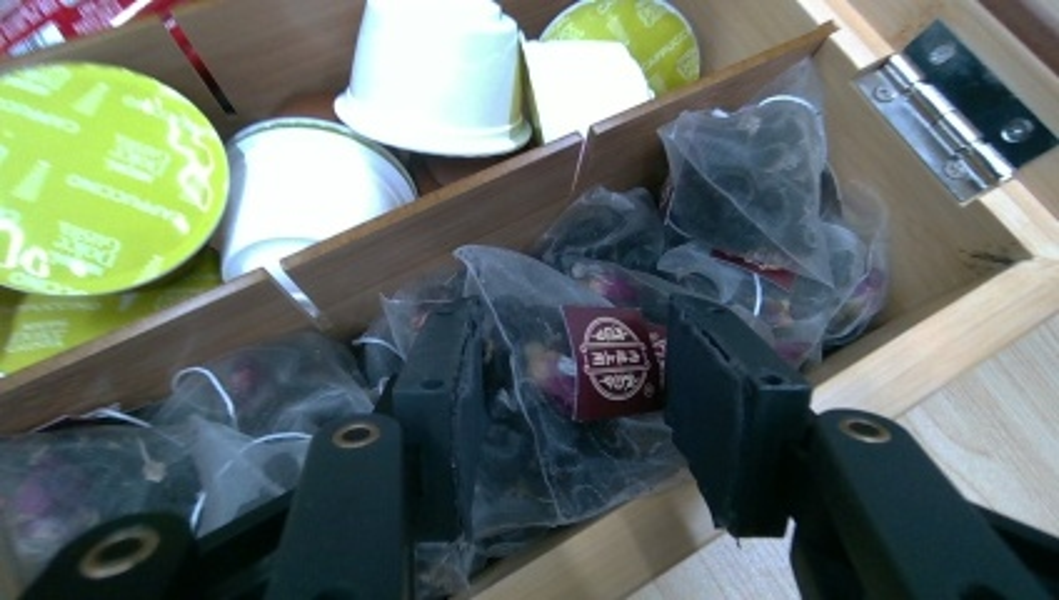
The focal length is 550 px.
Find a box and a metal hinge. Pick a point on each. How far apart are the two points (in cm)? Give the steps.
Box: at (972, 251), depth ~ 12.0 cm
Metal hinge: at (960, 118), depth ~ 12.3 cm
Offset across the image ~ 3.1 cm
Depth offset = 12.3 - 12.0 = 0.3 cm
Distance = sqrt(offset across the image**2 + depth offset**2) = sqrt(3.1**2 + 0.3**2) = 3.1 cm
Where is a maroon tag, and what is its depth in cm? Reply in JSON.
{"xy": [620, 378], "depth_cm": 8.8}
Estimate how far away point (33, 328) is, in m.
0.120
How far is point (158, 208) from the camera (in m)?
0.114
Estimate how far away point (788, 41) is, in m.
0.128
